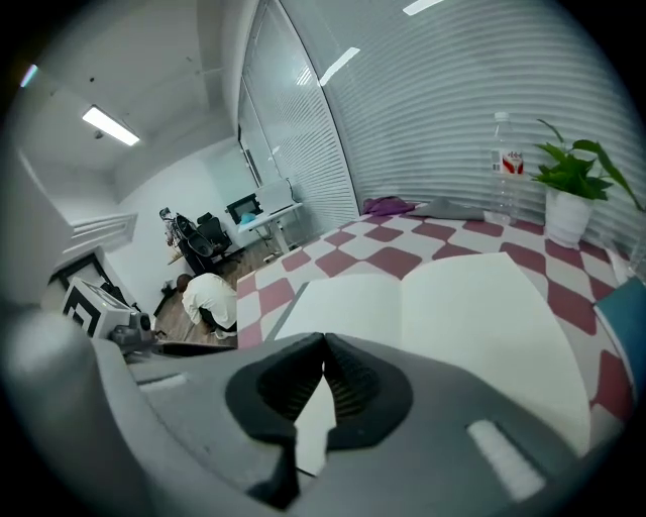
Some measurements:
[INFO] estimated depth of pixel (240,337): 0.20 m
[INFO] nearer item, pixel (206,162) vs pixel (208,335): Pixel (208,335)
[INFO] pixel (222,248) distance to camera: 2.79 m
[INFO] pixel (372,279) observed depth: 0.22 m
[INFO] distance camera to pixel (456,243): 0.22 m
[INFO] estimated depth of pixel (274,197): 1.28 m
[INFO] distance pixel (456,243) to pixel (372,279): 0.17 m
[INFO] pixel (240,337)–pixel (222,248) distance: 3.26 m
